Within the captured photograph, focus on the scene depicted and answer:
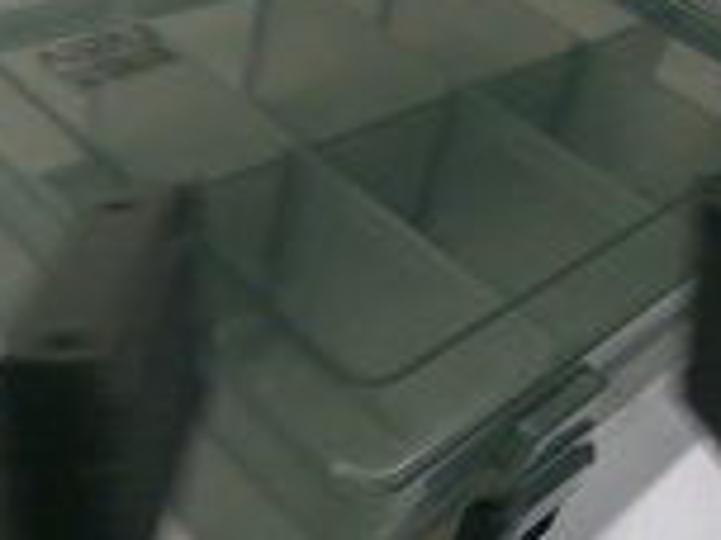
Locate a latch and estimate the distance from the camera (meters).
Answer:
[490, 537], 0.162 meters

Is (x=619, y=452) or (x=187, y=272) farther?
(x=619, y=452)

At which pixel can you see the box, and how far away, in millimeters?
[381,149], 202 millimeters

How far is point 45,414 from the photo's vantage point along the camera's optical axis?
0.241 feet

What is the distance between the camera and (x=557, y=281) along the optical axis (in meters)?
0.172

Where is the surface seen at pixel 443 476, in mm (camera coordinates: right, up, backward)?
(11, -29, -145)

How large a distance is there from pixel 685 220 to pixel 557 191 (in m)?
0.024

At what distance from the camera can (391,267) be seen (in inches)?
6.57

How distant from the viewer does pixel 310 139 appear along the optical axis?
0.638ft

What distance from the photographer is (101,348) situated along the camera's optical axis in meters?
0.074

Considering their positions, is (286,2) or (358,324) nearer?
(358,324)

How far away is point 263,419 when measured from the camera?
5.64 inches

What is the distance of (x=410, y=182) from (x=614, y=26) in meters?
0.109

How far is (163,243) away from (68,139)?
0.090 meters

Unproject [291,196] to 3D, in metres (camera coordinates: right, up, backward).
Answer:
(-0.012, 0.013, -0.178)

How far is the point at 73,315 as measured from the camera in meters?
0.080

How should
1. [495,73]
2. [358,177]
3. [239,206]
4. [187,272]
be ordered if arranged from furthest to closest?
1. [495,73]
2. [358,177]
3. [239,206]
4. [187,272]

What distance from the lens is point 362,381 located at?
0.143m

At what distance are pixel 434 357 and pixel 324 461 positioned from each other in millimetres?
24
